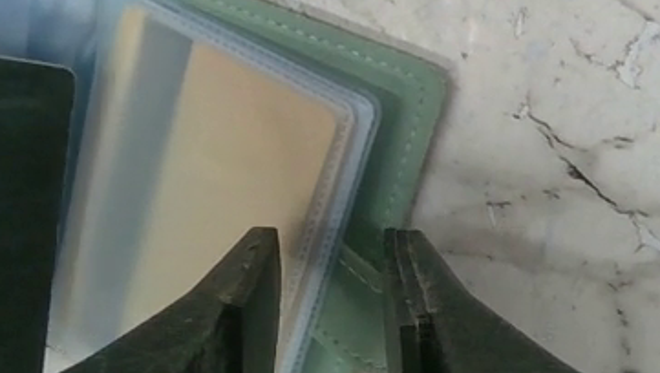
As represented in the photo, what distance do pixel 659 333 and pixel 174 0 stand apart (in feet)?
0.38

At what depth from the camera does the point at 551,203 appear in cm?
14.8

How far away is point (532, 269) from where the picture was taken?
15.4 centimetres

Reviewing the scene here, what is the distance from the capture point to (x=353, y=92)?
0.15 metres

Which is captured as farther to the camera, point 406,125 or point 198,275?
point 198,275

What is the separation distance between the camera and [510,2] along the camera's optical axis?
0.14 metres

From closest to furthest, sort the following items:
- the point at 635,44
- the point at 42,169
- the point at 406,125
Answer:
the point at 635,44
the point at 406,125
the point at 42,169

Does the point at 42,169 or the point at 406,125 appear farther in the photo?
the point at 42,169

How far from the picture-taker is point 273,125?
16.3cm

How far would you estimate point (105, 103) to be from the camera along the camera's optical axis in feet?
0.59

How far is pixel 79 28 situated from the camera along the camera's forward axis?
17.6 centimetres

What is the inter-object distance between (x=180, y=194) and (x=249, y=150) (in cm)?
2.2

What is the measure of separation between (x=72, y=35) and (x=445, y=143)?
0.285 ft

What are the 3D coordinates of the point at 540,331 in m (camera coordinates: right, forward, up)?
(0.042, 0.157, -0.029)

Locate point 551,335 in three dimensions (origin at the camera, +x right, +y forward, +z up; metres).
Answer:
(0.044, 0.156, -0.029)

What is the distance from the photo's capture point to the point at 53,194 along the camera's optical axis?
0.18 m

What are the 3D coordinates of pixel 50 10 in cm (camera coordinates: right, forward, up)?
(-6.2, 17.8, 3.9)

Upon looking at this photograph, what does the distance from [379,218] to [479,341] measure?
0.07 m

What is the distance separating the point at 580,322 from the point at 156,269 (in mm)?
95

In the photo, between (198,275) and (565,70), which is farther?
(198,275)

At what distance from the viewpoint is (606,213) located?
14.4cm

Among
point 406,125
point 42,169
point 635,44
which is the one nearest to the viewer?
point 635,44

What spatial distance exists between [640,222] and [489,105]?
0.04 metres
